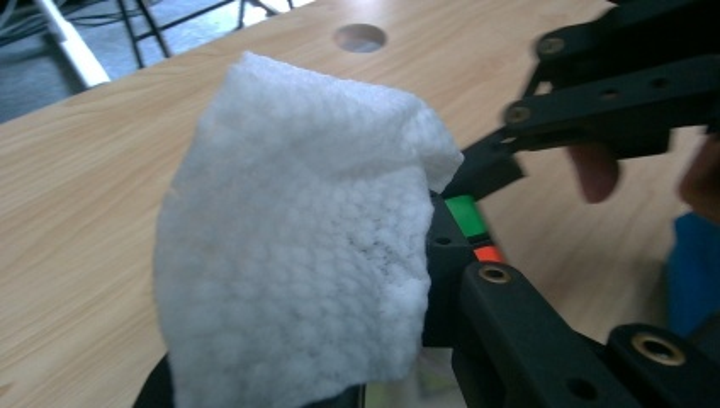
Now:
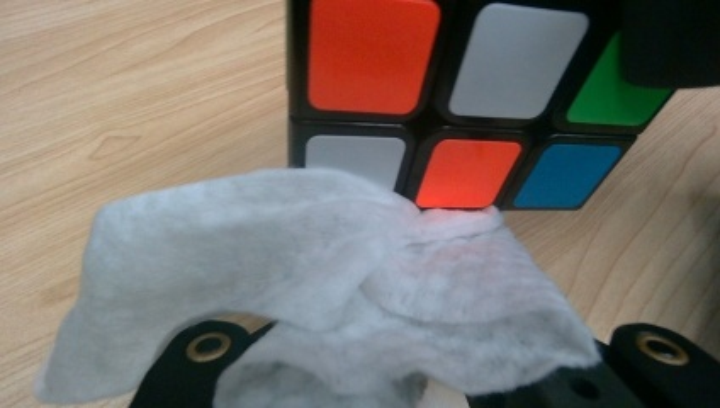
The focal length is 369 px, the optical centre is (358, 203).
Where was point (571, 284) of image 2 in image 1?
hidden
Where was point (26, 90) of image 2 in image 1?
[81, 236]
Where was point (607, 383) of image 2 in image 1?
on the gripper
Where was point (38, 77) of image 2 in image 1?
[88, 221]
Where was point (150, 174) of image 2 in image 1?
hidden
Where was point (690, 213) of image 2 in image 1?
[631, 278]
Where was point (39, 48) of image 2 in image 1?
[84, 192]
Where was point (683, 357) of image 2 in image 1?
on the gripper
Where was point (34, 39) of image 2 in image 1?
[79, 184]
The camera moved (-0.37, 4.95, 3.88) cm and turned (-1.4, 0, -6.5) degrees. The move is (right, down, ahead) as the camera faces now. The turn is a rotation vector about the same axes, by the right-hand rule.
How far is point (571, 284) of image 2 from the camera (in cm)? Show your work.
Match in image 1: hidden, so can't triangulate
Depth by eye ≈ 14.1 cm
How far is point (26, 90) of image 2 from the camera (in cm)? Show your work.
Match in image 1: (81, 236)
Lens distortion: small
With the camera's turn undone = (81, 236) rotated by (1.4, 0, 6.5) degrees = (80, 195)
Shift in y = 195 - 90 = 105 px
Pixels from centre = 195 - 203 = -8 px
Depth = (focal length × move down - pixels from centre × move ahead) / shift = (369 × 4.95 - (-8) × 3.88) / 105 = (1826.55 - (-31.04)) / 105 = 1857.59 / 105 = 17.7 cm
